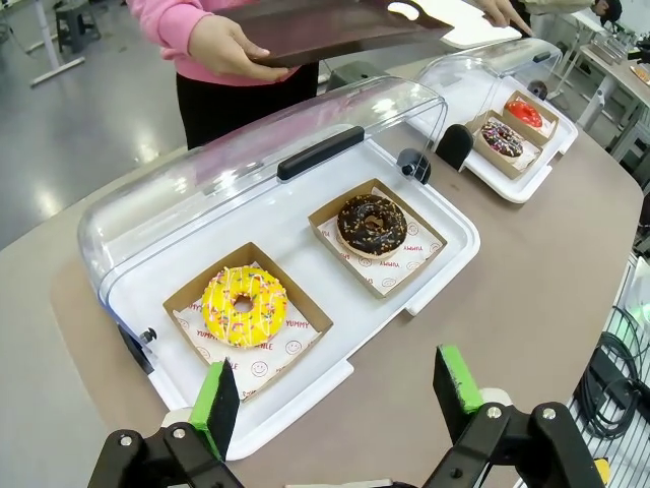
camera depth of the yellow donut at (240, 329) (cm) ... 37.6
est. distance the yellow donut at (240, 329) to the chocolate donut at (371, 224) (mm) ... 217
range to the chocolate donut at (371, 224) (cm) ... 47.9
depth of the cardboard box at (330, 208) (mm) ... 485
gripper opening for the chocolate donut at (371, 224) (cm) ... 9.2
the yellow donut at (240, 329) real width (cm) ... 9.3
